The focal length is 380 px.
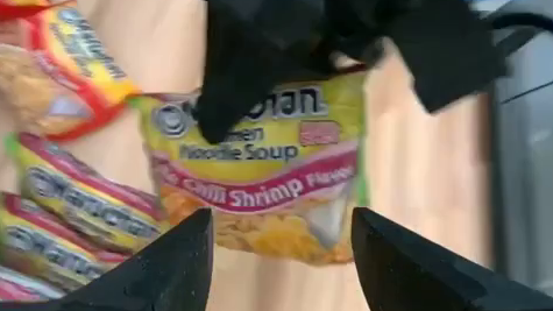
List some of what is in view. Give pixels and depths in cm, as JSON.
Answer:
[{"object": "green Chili Shrimp noodle packet", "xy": [260, 167], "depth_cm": 18.7}]

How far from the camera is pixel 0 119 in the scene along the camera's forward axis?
0.331 meters

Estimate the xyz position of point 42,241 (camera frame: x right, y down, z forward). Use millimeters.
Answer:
(-143, 52, 218)

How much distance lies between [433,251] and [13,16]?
17.35 inches

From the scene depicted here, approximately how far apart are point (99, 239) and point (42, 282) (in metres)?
0.039

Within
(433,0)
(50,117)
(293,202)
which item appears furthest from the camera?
(50,117)

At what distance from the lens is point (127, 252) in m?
0.234

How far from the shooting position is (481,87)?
15.4 centimetres

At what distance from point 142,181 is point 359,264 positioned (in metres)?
0.297

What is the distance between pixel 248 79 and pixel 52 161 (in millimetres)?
149

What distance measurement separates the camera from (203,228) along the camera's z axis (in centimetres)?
8.8

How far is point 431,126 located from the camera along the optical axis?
1.676 ft

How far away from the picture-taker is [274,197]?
7.44 inches

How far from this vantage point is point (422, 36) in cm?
15.6

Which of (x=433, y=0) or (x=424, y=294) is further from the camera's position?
(x=433, y=0)

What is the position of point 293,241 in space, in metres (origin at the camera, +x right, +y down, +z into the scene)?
(0.009, 0.044, 0.194)

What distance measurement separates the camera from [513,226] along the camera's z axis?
1.544 ft

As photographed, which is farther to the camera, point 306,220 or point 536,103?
point 536,103
